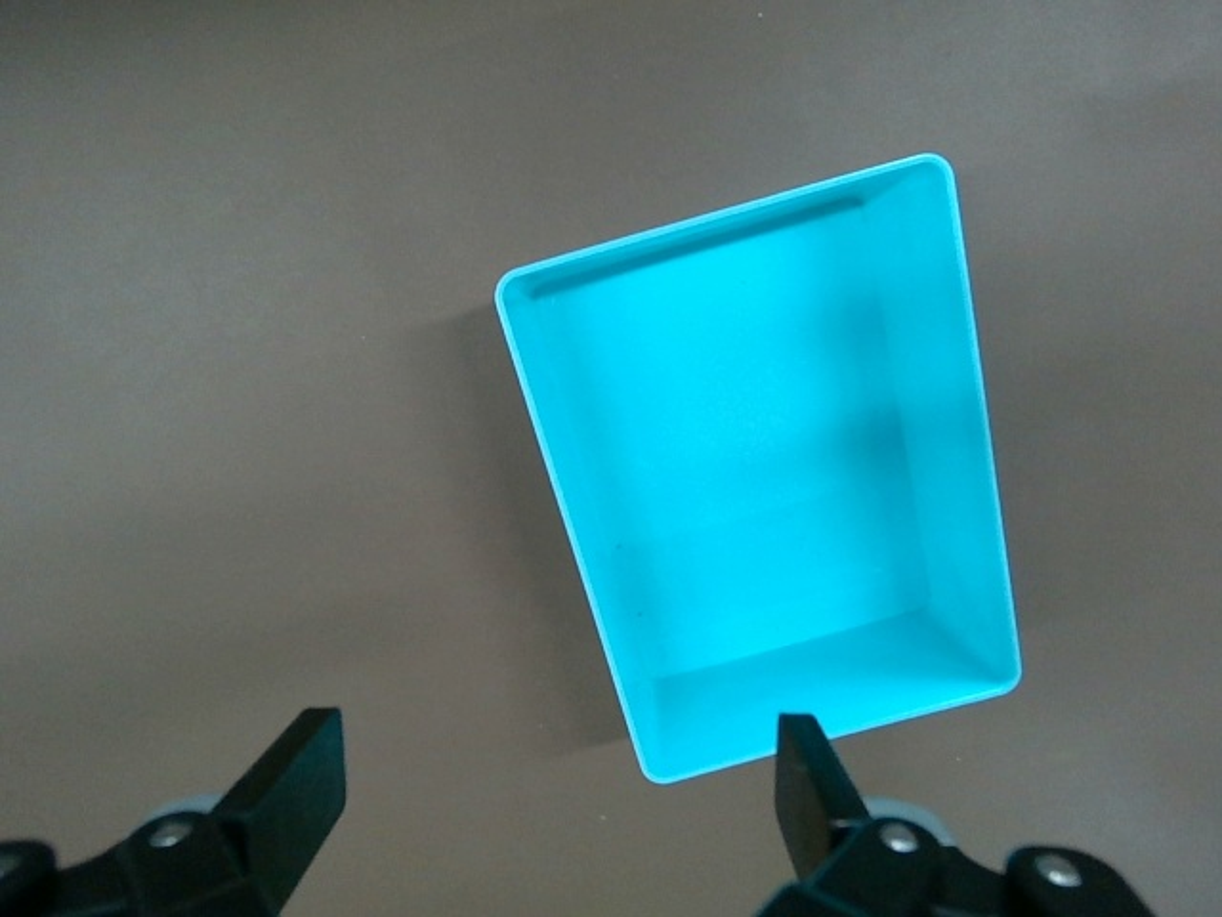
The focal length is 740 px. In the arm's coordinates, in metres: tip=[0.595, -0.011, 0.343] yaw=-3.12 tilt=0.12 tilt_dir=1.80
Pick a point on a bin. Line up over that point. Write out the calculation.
Bin: pixel (764, 480)
Spot straight below the gripper: (581, 439)
Offset right in the image ≈ 0.120 m
Offset up in the image ≈ -0.031 m
Image right, in the arm's axes = (cos(yaw), sin(yaw)) = (cos(-3.12), sin(-3.12)) = (-1.000, -0.022)
Image up, in the arm's axes = (-sin(yaw), cos(yaw)) = (0.022, -1.000)
Move = offset right * image right + offset up * image up = 0.120 * (-1.000, -0.022) + (-0.031) * (0.022, -1.000) = (-0.121, 0.028) m
New position = tip + move = (0.595, -0.011) + (-0.121, 0.028) = (0.474, 0.017) m
Distance to move = sqrt((-0.121)^2 + 0.028^2) = 0.124 m
Lined up already (within 0.02 m)? 0.124 >= 0.02, so no
